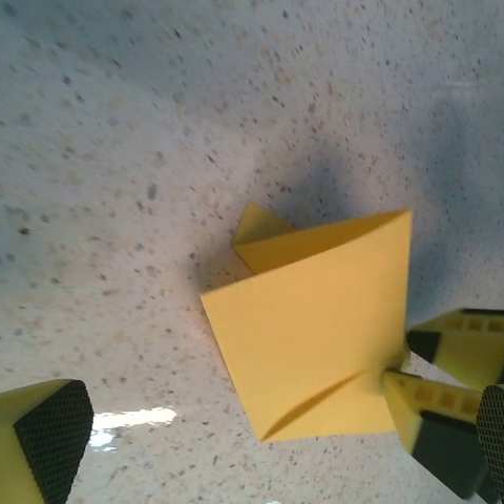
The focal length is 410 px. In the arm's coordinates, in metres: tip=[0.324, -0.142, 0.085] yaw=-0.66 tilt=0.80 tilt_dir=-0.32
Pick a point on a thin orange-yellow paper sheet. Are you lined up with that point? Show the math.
Thin orange-yellow paper sheet: at (310, 331)
Where the gripper would land if lowered vertically: (138, 311)
Offset right in the picture ≈ 0.069 m
Offset up in the picture ≈ -0.022 m
Picture right, in the arm's axes = (cos(yaw), sin(yaw)) = (cos(-0.66), sin(-0.66)) = (0.790, -0.613)
Picture up, in the arm's axes = (-sin(yaw), cos(yaw)) = (0.613, 0.790)
Move = offset right * picture right + offset up * picture up = 0.069 * (0.790, -0.613) + (-0.022) * (0.613, 0.790) = (0.041, -0.060) m
Target = tip + move = (0.324, -0.142) + (0.041, -0.060) = (0.365, -0.202) m
Length of the move = sqrt(0.041^2 + (-0.060)^2) = 0.073 m
Lined up (within 0.02 m)? 0.073 >= 0.02, so no
